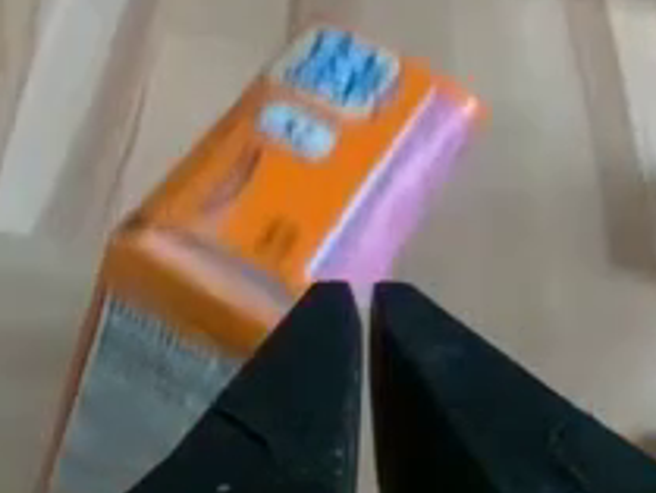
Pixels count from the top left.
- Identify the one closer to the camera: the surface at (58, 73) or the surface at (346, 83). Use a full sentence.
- Between the surface at (346, 83) and the surface at (58, 73), the nearer to the camera turns out to be the surface at (346, 83).
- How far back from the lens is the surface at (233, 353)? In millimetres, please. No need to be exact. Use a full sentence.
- In this image, the depth of the surface at (233, 353) is roughly 163 mm.
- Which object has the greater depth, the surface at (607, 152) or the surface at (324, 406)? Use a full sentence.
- Of the surface at (607, 152) and the surface at (324, 406), the one sitting further away is the surface at (607, 152).
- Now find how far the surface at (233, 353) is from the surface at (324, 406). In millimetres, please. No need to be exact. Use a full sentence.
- Measured point to point, the surface at (324, 406) and the surface at (233, 353) are 87 mm apart.
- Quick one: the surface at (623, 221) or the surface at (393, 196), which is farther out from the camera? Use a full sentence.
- Ranking the surface at (393, 196) and the surface at (623, 221) by depth, the farther comes out as the surface at (623, 221).
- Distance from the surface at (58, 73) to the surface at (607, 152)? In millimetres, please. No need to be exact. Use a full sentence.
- The vector from the surface at (607, 152) to the surface at (58, 73) has a length of 241 mm.
